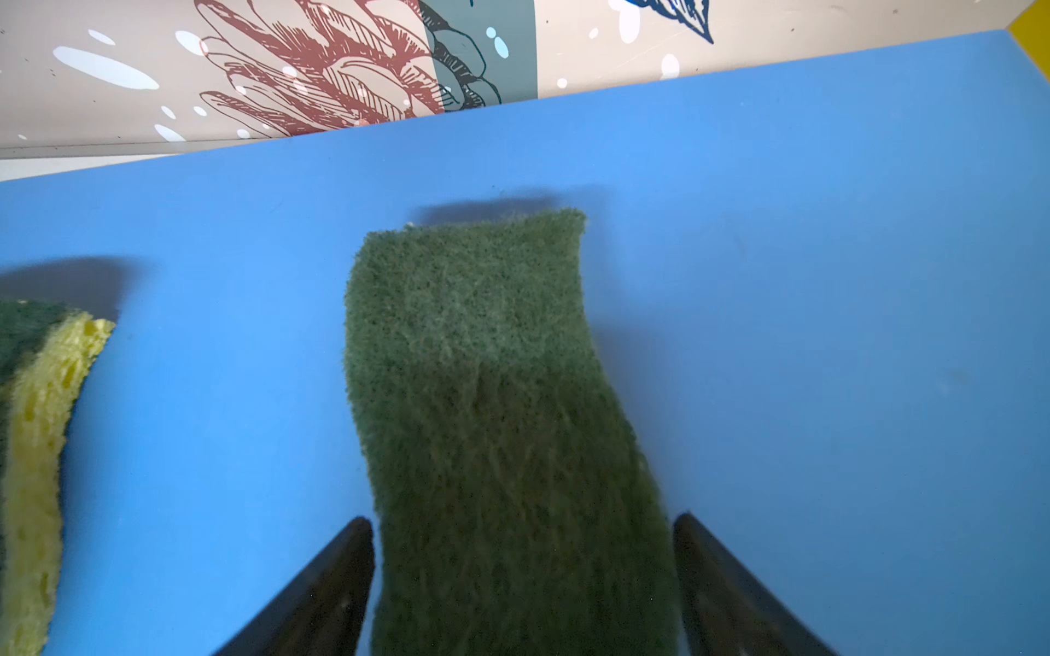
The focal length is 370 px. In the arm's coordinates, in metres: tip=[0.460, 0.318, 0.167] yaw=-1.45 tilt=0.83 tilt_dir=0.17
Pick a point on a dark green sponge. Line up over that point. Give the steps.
Dark green sponge: pixel (526, 534)
Going straight down, the gripper lands at: (519, 533)
Gap right in the picture ≈ 0.002 m
Gap up in the picture ≈ 0.001 m
Picture right, in the arm's axes = (cos(yaw), sin(yaw)) = (cos(-1.45), sin(-1.45)) = (0.121, -0.993)
Picture up, in the arm's axes = (-sin(yaw), cos(yaw)) = (0.993, 0.121)
Move = gap right × picture right + gap up × picture up = 0.002 × (0.121, -0.993) + 0.001 × (0.993, 0.121) = (0.001, -0.002) m
New position = tip + move = (0.460, 0.318) + (0.001, -0.002) = (0.461, 0.316) m
Length of the move = √(0.001² + (-0.002)²) = 0.002 m
Lined up before moving (within 0.02 m)? 0.002 < 0.02, so yes
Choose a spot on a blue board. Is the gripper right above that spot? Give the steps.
Blue board: pixel (818, 206)
Going straight down, the gripper lands at: (519, 533)
Gap right in the picture ≈ 0.105 m
Gap up in the picture ≈ 0.095 m
Picture right, in the arm's axes = (cos(yaw), sin(yaw)) = (cos(-1.45), sin(-1.45)) = (0.121, -0.993)
Picture up, in the arm's axes = (-sin(yaw), cos(yaw)) = (0.993, 0.121)
Move = gap right × picture right + gap up × picture up = 0.105 × (0.121, -0.993) + 0.095 × (0.993, 0.121) = (0.107, -0.093) m
New position = tip + move = (0.460, 0.318) + (0.107, -0.093) = (0.567, 0.225) m
Length of the move = √(0.107² + (-0.093)²) = 0.142 m
Lined up (within 0.02 m)? 0.142 ≥ 0.02, so no
